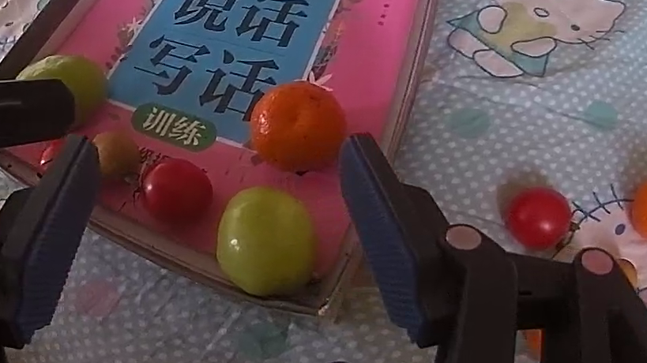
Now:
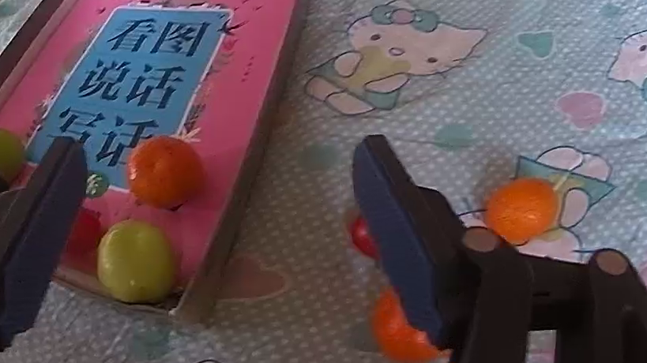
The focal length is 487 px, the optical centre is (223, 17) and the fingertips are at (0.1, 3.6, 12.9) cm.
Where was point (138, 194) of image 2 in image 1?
[264, 150]
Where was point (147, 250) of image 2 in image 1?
[291, 224]
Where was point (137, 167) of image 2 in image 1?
[269, 117]
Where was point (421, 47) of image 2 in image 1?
[564, 12]
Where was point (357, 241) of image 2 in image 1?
[513, 226]
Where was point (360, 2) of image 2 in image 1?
out of view
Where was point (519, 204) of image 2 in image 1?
out of view
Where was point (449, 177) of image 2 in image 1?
[598, 160]
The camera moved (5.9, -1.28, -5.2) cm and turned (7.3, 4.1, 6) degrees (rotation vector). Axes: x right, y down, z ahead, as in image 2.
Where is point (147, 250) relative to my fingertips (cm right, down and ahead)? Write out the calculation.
In image 1: (291, 224)
Lens distortion: too large to triangulate
Depth by eye ≈ 20.9 cm
Right of the camera ≈ -3.6 cm
Down from the camera ≈ 11.0 cm
From the fingertips = (right, down, depth) - fingertips = (-3.6, 11.0, 20.9) - (0.1, 3.6, 12.9) = (-3.7, 7.4, 8.0) cm
Would the fingertips close on that exact spot? no
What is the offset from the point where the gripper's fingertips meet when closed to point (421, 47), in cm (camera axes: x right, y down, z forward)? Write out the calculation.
In image 1: (564, 12)
Lens distortion: too large to triangulate
Depth by eye ≈ 31.6 cm
Right of the camera ≈ 13.7 cm
Down from the camera ≈ 2.1 cm
From the fingertips = (right, down, depth) - fingertips = (13.7, 2.1, 31.6) - (0.1, 3.6, 12.9) = (13.6, -1.5, 18.7) cm
Would the fingertips close on that exact spot? no
